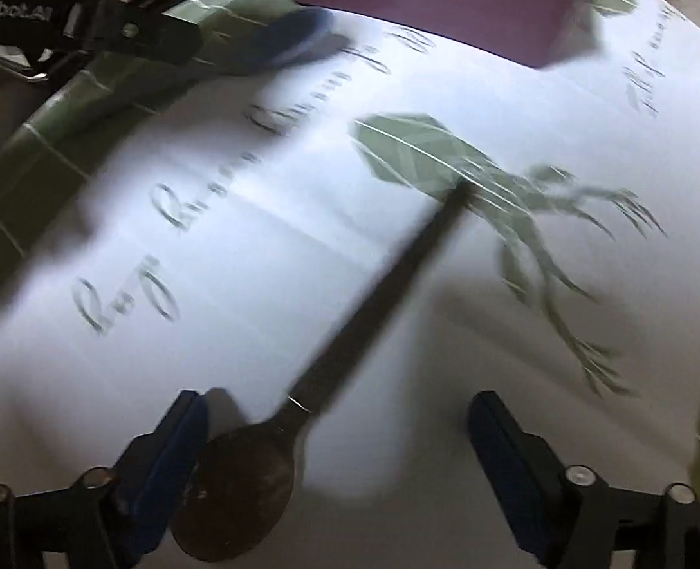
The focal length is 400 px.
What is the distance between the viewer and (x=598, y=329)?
13.5cm

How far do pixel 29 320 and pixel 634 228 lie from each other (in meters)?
0.28

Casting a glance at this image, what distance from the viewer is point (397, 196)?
0.503ft

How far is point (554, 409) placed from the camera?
122 millimetres

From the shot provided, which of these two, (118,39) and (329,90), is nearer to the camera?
(118,39)

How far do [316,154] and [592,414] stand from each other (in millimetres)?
151

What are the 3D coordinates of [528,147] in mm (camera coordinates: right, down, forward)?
(87, -67, 171)

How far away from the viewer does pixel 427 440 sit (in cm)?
11.7

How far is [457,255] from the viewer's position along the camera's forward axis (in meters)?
0.14

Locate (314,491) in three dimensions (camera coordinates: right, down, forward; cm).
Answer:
(-1.0, 6.3, 10.9)

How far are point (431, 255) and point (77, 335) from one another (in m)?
0.14

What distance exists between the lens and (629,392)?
12.4 centimetres

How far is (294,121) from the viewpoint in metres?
0.17

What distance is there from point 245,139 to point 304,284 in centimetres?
7.6

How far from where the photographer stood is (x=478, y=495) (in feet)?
0.36

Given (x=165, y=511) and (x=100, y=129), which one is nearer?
(x=165, y=511)

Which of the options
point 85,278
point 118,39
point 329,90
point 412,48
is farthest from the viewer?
point 412,48

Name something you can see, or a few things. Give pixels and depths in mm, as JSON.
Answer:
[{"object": "dark metal spoon", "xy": [239, 503], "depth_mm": 105}]
